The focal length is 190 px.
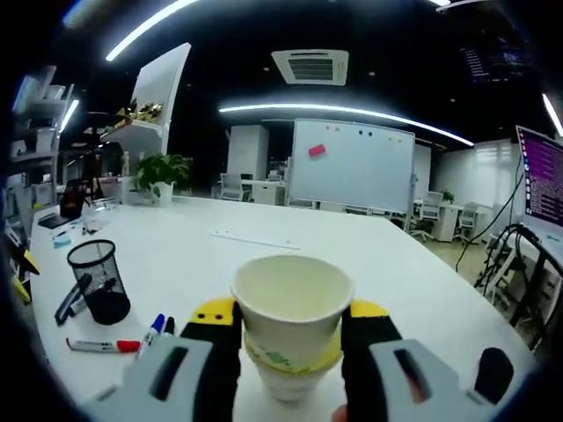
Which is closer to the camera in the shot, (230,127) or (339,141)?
(339,141)

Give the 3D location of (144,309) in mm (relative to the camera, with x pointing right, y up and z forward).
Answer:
(-215, -147, 183)

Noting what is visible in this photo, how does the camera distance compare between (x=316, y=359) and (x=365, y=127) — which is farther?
(x=365, y=127)

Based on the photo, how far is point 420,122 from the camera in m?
3.11

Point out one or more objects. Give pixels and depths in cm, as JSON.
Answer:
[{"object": "paper cup", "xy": [292, 326], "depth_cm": 7.2}]

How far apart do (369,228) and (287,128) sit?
5619 millimetres

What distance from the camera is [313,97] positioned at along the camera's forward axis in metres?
3.20

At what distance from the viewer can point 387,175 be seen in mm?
1135

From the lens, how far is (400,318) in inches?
8.47

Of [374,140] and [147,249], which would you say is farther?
[374,140]

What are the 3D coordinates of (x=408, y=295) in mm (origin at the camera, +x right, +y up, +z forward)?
(227, -162, 274)

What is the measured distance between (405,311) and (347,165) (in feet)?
3.59

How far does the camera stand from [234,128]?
213.58 inches

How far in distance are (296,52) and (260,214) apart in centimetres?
206.4

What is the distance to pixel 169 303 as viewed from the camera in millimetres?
215

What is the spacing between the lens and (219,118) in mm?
4766

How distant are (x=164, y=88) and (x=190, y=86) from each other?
7.705 feet

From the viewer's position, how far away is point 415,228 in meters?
3.19
